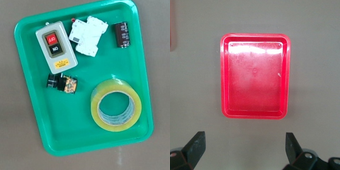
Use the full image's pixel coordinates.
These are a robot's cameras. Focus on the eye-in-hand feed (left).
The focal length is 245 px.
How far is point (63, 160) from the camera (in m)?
0.63
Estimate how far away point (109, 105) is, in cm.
58.2
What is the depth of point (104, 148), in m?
0.59
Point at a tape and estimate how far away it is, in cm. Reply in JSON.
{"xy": [97, 112], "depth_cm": 53.7}
